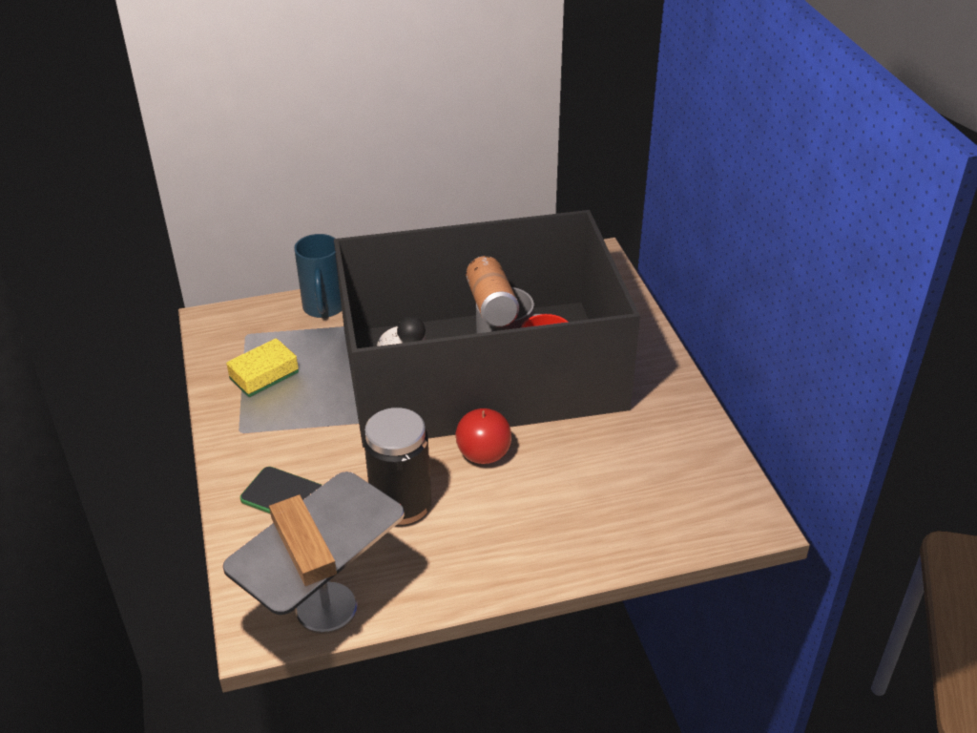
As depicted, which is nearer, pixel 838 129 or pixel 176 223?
pixel 838 129

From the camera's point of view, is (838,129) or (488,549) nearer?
(838,129)

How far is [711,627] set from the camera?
1983mm

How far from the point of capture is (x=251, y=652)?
131.5 cm

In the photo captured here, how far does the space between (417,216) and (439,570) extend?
99.2cm

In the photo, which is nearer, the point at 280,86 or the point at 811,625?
the point at 811,625

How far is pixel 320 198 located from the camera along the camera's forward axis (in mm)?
2147

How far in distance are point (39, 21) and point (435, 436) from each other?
3989mm

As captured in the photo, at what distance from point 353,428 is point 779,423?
0.589 m

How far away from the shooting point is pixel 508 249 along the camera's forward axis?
1.713 metres

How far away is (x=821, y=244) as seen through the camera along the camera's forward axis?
1.375m

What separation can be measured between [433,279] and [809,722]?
4.035ft

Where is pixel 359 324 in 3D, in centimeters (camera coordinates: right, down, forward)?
(-19.7, -6.5, 174.9)

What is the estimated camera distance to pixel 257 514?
1475mm

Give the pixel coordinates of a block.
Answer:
[302, 540]

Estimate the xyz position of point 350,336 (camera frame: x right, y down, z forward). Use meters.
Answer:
(-0.178, -0.039, 1.480)

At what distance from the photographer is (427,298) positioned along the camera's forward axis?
1.742 meters

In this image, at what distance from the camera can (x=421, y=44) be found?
2.005 m

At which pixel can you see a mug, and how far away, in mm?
[318,275], 1709 mm
